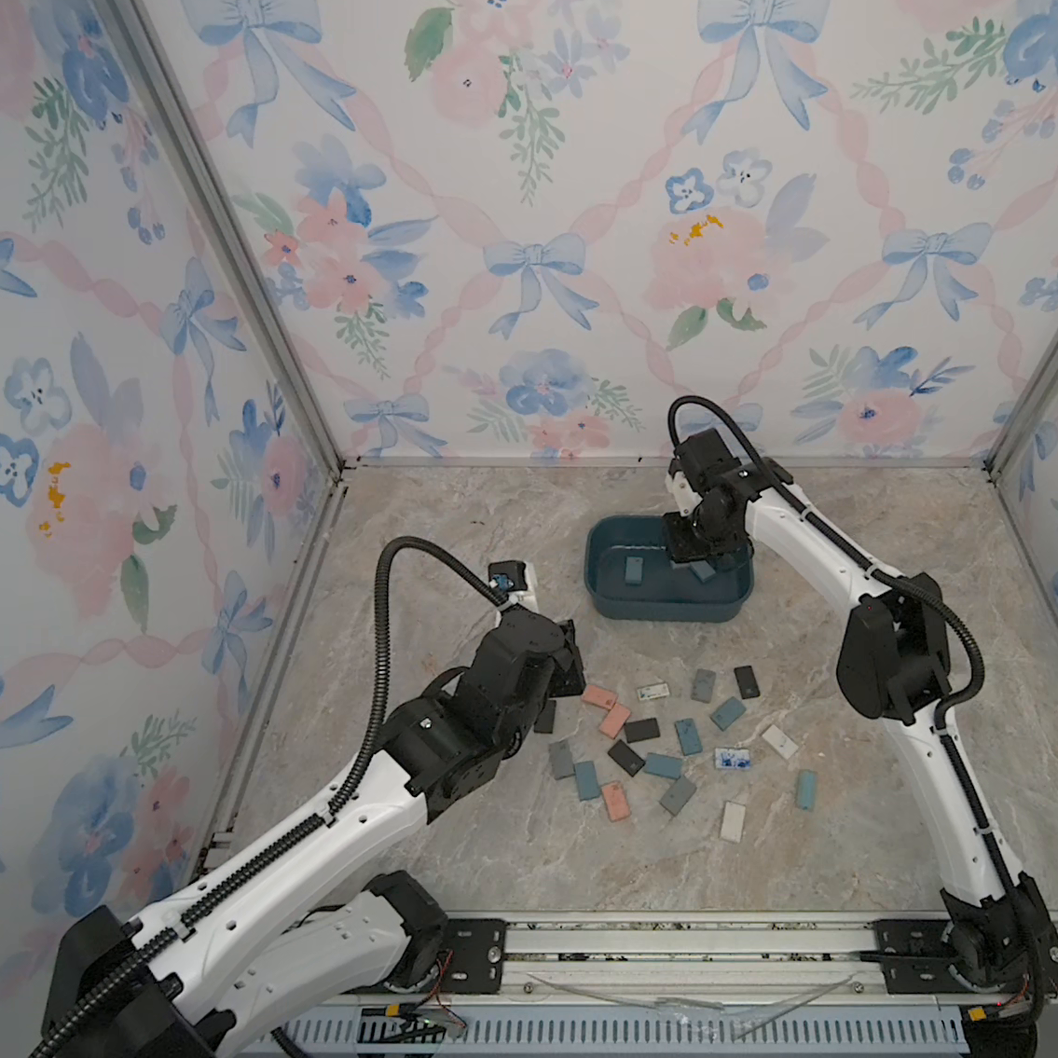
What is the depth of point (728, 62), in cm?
80.2
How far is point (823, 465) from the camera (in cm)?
123.4
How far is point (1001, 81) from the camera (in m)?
0.81
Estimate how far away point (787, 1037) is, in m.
0.71
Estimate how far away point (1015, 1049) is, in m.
0.72
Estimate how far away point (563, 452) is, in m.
1.25
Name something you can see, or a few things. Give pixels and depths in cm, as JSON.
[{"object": "black eraser", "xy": [745, 678], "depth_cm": 96.5}, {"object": "white eraser bottom", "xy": [733, 823], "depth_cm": 84.4}, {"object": "teal eraser", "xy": [672, 767], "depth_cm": 89.2}, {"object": "black eraser", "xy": [623, 754], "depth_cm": 89.9}, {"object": "pink eraser", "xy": [613, 722], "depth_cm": 92.2}, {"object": "teal eraser", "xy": [806, 780], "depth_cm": 87.2}]
